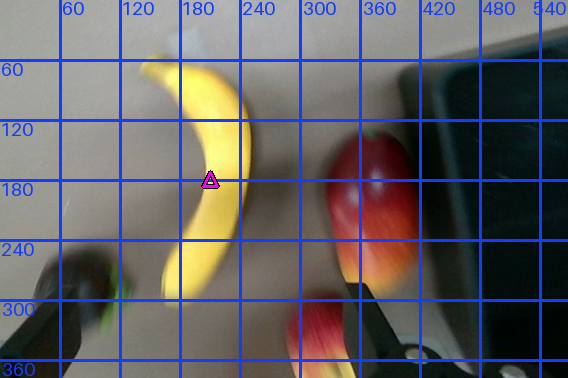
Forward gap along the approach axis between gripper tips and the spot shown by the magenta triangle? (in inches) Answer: 6.2 inches
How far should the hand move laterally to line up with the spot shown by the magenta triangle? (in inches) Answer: left by 0.5 inches
